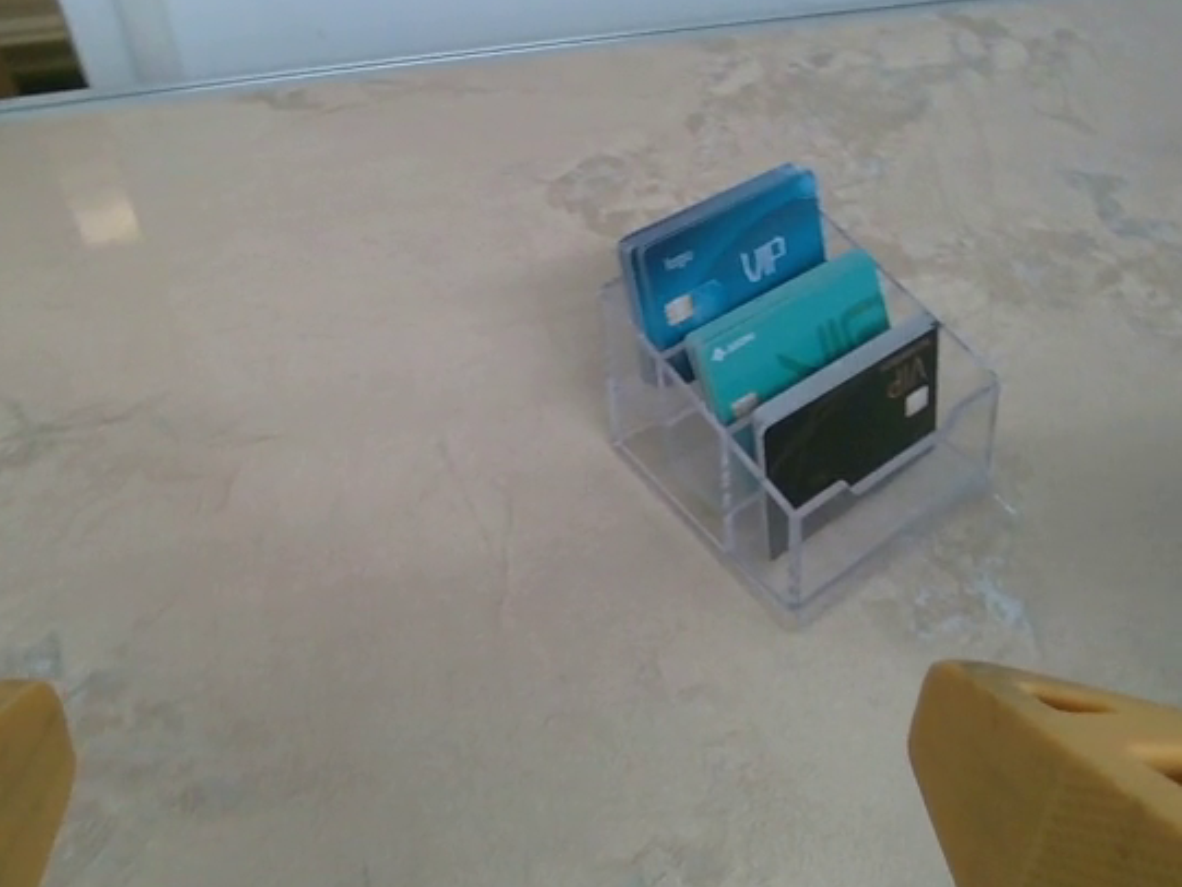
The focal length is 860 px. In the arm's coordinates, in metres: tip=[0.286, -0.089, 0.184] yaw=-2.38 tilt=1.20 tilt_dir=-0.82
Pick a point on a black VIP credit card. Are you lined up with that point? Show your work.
Black VIP credit card: at (835, 429)
Where the gripper would land if it went straight down: below the image
Error right in the image ≈ 0.119 m
Error up in the image ≈ 0.145 m
Image right, in the arm's axes = (cos(yaw), sin(yaw)) = (cos(-2.38), sin(-2.38)) = (-0.724, -0.690)
Image up, in the arm's axes = (-sin(yaw), cos(yaw)) = (0.690, -0.724)
Move = error right · image right + error up · image up = 0.119 · (-0.724, -0.690) + 0.145 · (0.690, -0.724) = (0.014, -0.187) m
New position = tip + move = (0.286, -0.089) + (0.014, -0.187) = (0.300, -0.276) m
Length of the move = √(0.014² + (-0.187)²) = 0.188 m
Lined up (within 0.02 m)? 0.188 ≥ 0.02, so no
